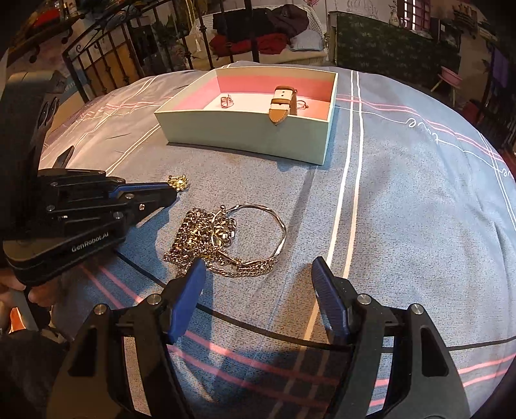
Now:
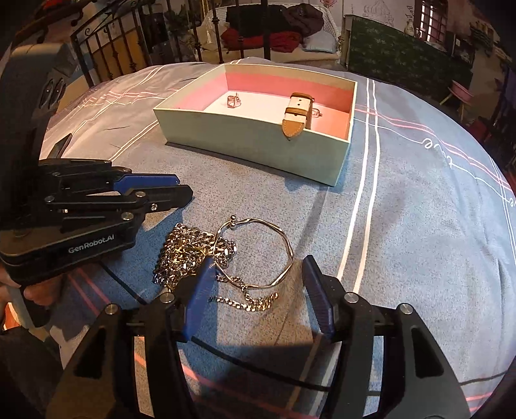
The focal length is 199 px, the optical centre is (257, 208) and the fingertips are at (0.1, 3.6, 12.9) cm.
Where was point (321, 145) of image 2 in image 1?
[305, 128]
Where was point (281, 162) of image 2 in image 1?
[272, 149]
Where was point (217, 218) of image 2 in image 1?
[218, 199]
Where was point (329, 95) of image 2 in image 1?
[312, 87]
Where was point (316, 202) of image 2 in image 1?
[307, 179]
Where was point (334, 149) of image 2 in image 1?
[317, 130]
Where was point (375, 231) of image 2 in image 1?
[362, 199]
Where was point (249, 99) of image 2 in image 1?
[240, 98]
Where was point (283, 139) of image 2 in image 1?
[271, 126]
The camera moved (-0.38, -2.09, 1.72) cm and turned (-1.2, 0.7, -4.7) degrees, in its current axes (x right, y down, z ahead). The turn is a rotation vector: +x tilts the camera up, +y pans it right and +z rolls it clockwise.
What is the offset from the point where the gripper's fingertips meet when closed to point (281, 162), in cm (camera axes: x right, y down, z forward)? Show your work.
In image 1: (272, 149)
Lens distortion: too large to triangulate
Depth ≈ 16.7 cm
Right of the camera = (x - centre x) × depth / focal length = (281 - 257) × 16.7 / 199 = 2.0 cm
Down from the camera = (y - centre y) × depth / focal length = (162 - 208) × 16.7 / 199 = -3.9 cm
Offset = (right, down, depth) - fingertips = (2.0, -3.9, 16.7) - (0.1, 3.6, 12.9) = (1.9, -7.5, 3.8) cm
If I closed now, would that point be between the fingertips? no
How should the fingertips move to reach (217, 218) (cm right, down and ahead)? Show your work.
In image 1: (218, 199)
Lens distortion: small
Corrected for the turn = (218, 199) rotated by (1.2, -0.7, 4.7) degrees = (216, 192)
Shift in y = 192 - 218 = -26 px
Pixels from centre = 192 - 208 = -16 px
Depth = (focal length × move down - pixels from centre × move ahead) / shift = (199 × (-2.09) - (-16) × 1.72) / (-26) = (-415.91 - (-27.52)) / (-26) = -388.39 / (-26) = 14.9 cm
Right of the camera = (x - centre x) × depth / focal length = (217 - 257) × 14.9 / 199 = -3.0 cm
Down from the camera = (y - centre y) × depth / focal length = (218 - 208) × 14.9 / 199 = 0.7 cm
Offset = (right, down, depth) - fingertips = (-3.0, 0.7, 14.9) - (0.1, 3.6, 12.9) = (-3.1, -2.9, 2.0) cm
If I closed now, would that point be between the fingertips? no
